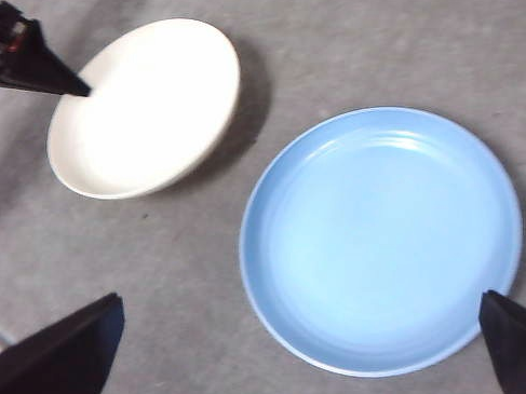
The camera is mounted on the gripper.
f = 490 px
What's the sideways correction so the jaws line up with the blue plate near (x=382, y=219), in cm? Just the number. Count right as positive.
6.1
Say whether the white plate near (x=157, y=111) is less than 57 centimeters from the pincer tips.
Yep.
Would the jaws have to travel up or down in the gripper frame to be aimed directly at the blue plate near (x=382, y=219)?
down
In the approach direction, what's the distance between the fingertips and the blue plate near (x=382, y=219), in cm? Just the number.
23.1
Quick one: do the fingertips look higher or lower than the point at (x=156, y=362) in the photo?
Higher.
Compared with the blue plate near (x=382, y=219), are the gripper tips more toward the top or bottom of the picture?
Bottom.
